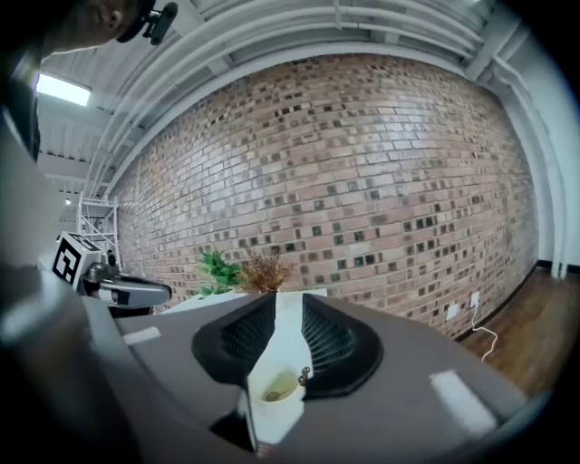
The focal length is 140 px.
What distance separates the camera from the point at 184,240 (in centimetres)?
81.7

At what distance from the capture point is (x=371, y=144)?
1.877 ft

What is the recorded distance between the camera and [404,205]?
546mm

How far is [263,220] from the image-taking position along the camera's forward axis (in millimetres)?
694

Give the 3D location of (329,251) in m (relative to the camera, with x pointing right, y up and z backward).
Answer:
(0.183, -0.107, -0.628)

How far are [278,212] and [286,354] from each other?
22.60 inches

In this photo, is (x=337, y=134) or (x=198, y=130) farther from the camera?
(x=198, y=130)

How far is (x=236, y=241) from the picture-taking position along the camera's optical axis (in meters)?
0.728

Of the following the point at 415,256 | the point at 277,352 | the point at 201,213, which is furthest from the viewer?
the point at 201,213

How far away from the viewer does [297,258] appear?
0.660 m

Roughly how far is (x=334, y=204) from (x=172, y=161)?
4.228 ft

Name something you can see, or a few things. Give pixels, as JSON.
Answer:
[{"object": "spoon", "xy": [303, 373]}]

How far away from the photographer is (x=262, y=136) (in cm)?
68.9

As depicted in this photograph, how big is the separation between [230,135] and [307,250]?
2.786 ft

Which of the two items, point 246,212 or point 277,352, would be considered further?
point 246,212

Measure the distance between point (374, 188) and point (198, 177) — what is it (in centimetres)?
104.9

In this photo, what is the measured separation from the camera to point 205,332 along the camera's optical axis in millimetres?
45

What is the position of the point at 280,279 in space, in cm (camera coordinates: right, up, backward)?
(-3.9, -19.2, -49.9)
